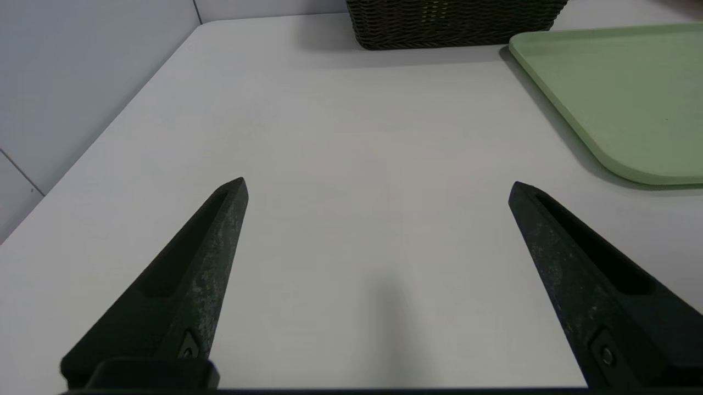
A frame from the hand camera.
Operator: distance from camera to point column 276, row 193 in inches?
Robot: Approximately 10.3 in.
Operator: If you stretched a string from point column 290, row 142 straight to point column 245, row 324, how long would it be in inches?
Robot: Approximately 6.6 in.
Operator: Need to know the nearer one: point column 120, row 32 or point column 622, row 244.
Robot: Point column 622, row 244.
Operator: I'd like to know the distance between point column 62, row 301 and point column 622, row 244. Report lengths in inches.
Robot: Approximately 13.1 in.
